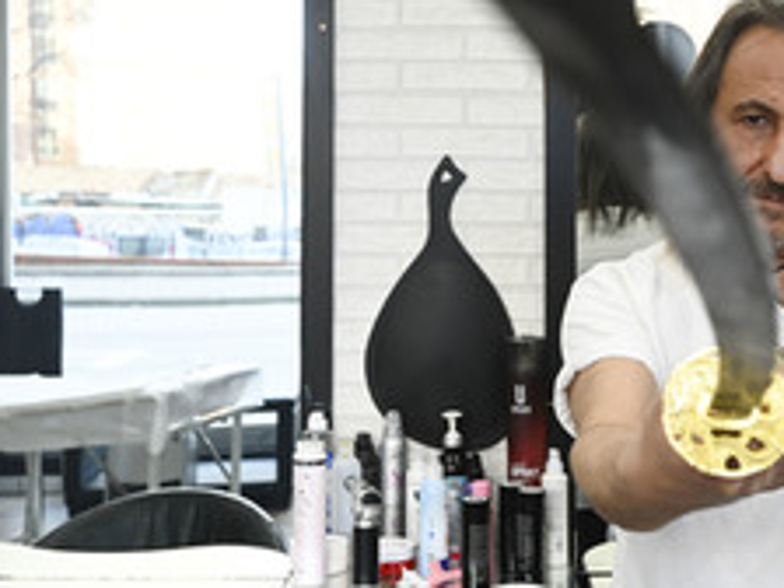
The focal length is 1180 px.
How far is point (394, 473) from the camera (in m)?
2.229
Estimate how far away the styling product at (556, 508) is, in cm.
225.2
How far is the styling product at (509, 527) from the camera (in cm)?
184.0
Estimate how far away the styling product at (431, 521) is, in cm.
185.0
